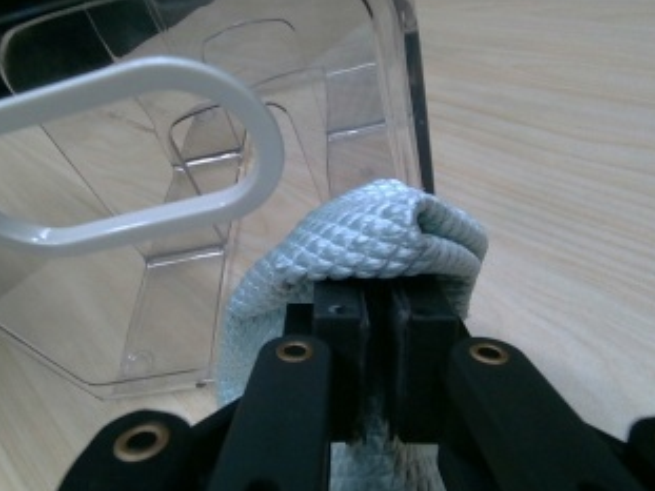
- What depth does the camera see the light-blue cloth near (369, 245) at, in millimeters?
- Approx. 85 millimeters.
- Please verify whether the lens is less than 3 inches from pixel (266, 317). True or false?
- False.
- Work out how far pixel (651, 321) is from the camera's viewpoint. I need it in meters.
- Approx. 0.165 meters.
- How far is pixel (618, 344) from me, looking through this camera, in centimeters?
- Approx. 16.3 centimeters.
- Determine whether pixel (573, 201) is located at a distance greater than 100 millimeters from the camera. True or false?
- True.
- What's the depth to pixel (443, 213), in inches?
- Approx. 3.5 inches.
